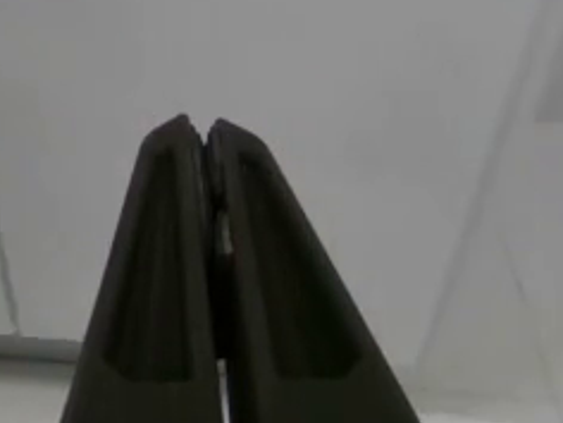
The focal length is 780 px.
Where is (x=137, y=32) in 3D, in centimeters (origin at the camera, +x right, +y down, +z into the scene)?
(-9.7, -11.9, 51.0)

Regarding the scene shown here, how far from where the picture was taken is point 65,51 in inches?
20.41

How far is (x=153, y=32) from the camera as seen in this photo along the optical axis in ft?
1.67

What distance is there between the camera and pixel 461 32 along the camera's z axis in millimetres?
517

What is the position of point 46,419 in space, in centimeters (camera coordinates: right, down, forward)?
(-24.5, 21.8, 79.5)

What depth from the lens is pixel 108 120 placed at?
559mm

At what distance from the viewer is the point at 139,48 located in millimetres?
518

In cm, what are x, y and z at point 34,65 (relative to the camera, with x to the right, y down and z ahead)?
(-17.4, -10.2, 52.5)

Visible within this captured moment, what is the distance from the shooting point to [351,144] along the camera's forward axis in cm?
57.8

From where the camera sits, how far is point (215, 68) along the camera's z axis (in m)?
0.53

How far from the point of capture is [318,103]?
55.2 cm

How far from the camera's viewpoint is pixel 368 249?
0.65m
